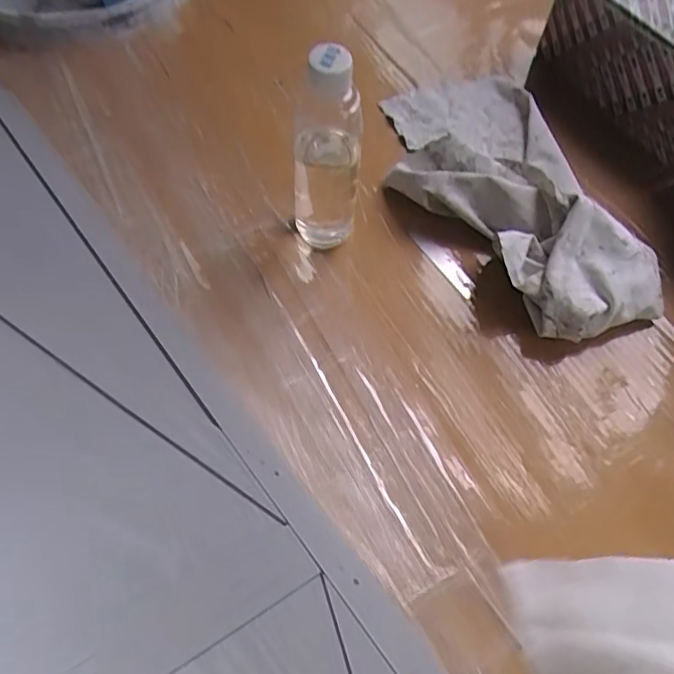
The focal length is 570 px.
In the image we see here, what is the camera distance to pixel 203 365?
0.50 meters

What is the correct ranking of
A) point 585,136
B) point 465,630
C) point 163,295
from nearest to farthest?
1. point 465,630
2. point 163,295
3. point 585,136

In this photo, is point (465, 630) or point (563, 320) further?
point (563, 320)

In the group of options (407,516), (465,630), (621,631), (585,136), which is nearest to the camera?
(621,631)

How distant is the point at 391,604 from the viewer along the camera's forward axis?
1.310ft

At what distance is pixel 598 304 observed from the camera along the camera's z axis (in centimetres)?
48.4

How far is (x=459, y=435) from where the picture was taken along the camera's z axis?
476 millimetres

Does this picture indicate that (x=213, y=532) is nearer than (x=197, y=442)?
Yes

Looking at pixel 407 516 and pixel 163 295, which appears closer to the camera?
pixel 407 516

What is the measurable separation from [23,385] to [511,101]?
1.880 ft

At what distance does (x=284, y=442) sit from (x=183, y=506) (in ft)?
0.37

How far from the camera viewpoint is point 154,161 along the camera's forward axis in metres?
0.67

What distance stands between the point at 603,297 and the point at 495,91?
30.3cm

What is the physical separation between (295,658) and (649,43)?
62.7cm

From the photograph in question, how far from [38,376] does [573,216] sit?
1.457 feet

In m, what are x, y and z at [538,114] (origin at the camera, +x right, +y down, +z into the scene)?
(0.216, -0.239, 0.609)

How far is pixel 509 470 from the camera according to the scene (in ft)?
1.52

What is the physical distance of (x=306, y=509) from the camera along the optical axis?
427 millimetres

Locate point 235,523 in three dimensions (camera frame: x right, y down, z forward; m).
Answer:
(-0.067, 0.123, 0.375)

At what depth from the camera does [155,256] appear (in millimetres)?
546

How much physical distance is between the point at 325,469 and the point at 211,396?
11.5cm

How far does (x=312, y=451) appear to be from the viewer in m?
0.46

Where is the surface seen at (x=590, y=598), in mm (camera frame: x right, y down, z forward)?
(120, 124, 270)
